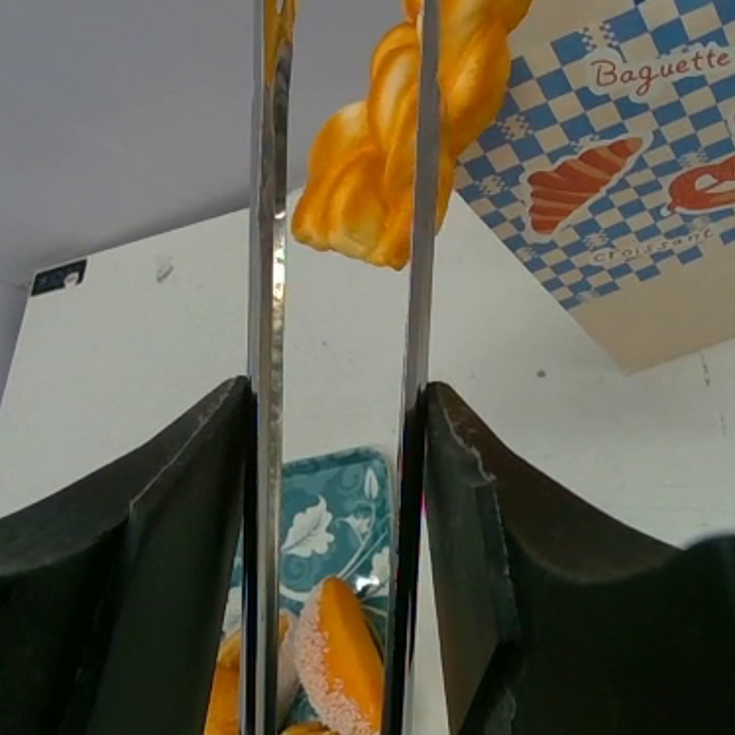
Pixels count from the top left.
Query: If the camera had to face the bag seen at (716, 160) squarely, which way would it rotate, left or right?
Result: Right
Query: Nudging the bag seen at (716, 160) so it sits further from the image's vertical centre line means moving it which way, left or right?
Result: Right
